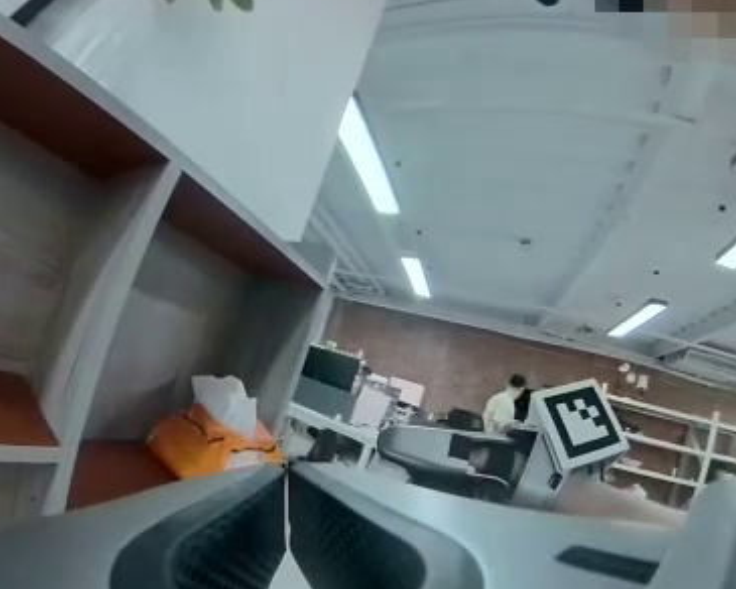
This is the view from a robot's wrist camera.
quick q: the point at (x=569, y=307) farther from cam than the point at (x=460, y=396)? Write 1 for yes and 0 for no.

0

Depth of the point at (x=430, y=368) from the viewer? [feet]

17.3

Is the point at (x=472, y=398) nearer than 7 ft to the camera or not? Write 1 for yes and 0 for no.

0

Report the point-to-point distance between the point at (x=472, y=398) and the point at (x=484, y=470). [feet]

17.6

